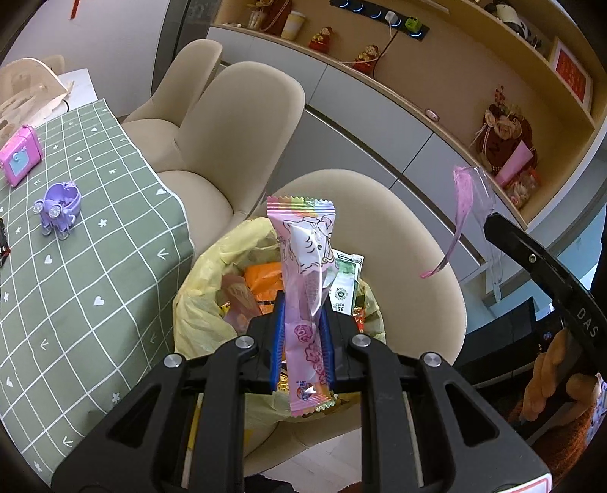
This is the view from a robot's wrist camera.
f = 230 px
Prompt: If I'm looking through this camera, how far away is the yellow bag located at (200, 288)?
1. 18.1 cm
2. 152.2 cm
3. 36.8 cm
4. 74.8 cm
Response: 1

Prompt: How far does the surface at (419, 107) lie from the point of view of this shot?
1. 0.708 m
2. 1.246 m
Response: 1

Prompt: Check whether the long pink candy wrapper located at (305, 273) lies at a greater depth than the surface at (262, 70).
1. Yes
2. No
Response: 2

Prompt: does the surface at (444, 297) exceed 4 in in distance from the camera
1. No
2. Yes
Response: 2

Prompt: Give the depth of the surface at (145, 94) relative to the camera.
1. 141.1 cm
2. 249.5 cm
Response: 1

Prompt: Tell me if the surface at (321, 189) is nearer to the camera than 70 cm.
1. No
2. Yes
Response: 2

